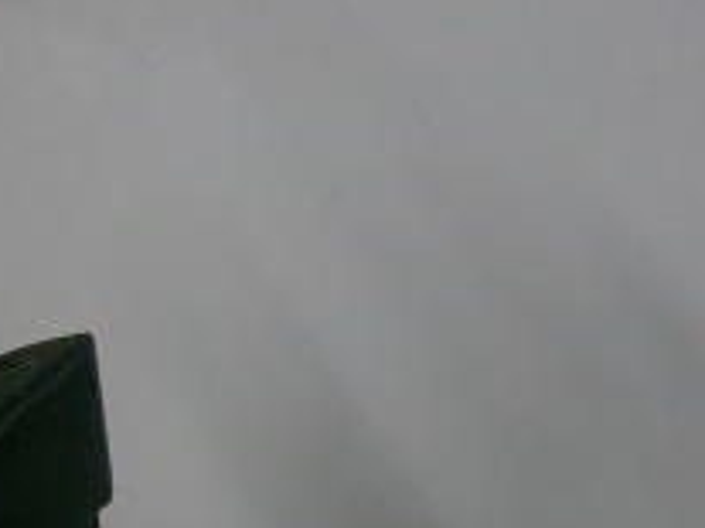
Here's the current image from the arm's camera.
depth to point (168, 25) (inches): 10
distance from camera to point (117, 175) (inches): 9
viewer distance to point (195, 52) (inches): 10
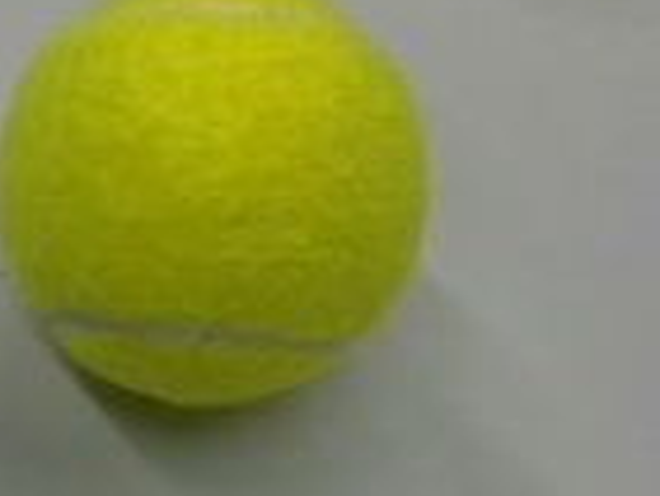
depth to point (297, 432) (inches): 7
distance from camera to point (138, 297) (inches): 5
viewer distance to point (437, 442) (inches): 7
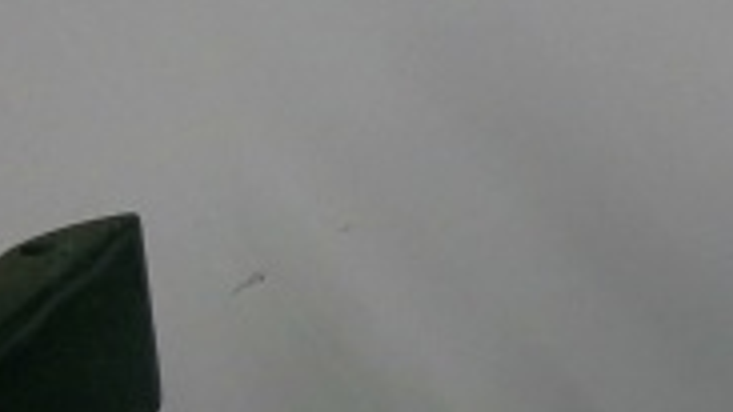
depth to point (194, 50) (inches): 7
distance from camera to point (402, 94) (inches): 7
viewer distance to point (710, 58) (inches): 7
